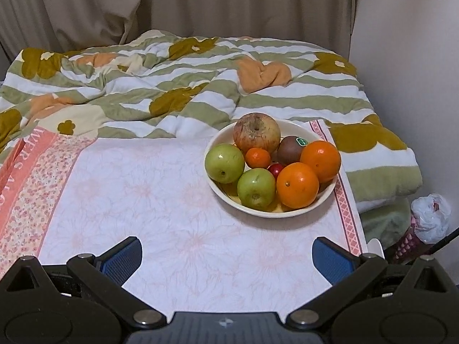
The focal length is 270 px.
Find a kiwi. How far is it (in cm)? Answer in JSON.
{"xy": [292, 145], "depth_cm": 39.8}
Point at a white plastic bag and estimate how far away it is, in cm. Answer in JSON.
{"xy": [431, 211], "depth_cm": 64.1}
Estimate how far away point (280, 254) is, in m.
0.333
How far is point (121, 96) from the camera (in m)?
0.905
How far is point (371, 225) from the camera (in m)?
0.625
